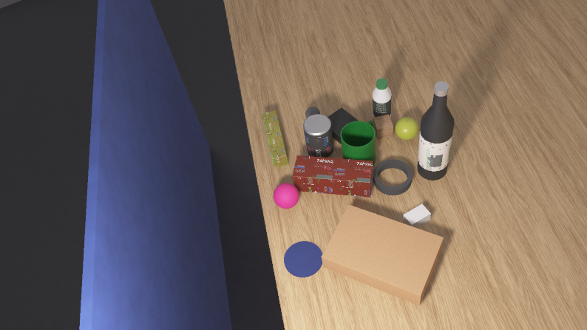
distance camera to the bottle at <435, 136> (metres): 1.27
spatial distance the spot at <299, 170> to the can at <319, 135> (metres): 0.10
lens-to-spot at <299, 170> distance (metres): 1.40
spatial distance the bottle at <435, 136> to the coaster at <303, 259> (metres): 0.43
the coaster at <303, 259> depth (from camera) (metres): 1.31
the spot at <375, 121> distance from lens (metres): 1.49
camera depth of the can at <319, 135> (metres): 1.41
